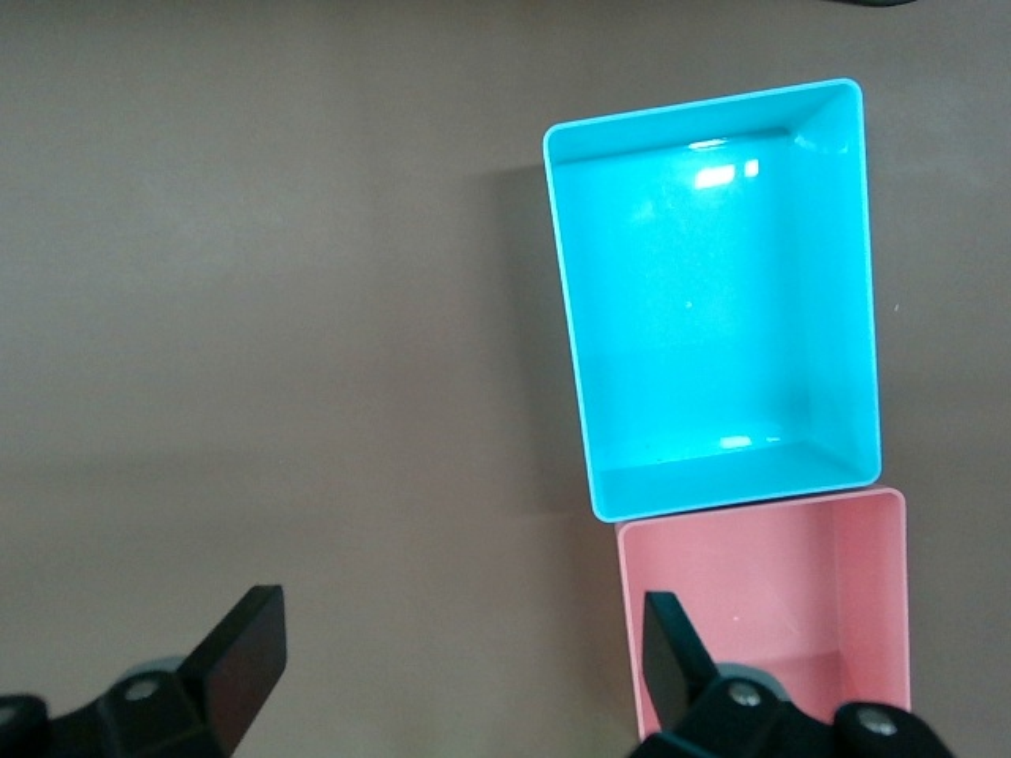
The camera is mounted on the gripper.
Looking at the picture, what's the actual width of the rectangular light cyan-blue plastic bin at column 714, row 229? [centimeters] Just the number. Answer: 25.1
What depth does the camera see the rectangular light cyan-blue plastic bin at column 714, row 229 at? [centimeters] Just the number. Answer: 56.4
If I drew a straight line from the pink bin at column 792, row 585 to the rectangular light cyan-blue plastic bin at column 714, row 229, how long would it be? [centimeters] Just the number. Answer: 36.1
